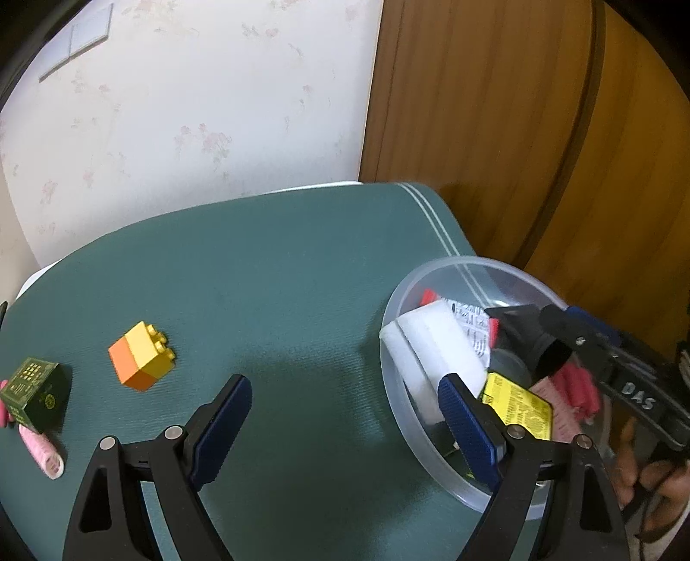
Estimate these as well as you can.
Question: Work out how far point [130, 416] is from the yellow-orange brick seen at [139, 362]. Reply in plain English.
Answer: Best guess: 4.9cm.

Question: Where in the image do you see the white sponge block, and how far from the camera (in centimetres)?
Answer: [435, 340], 13.8cm

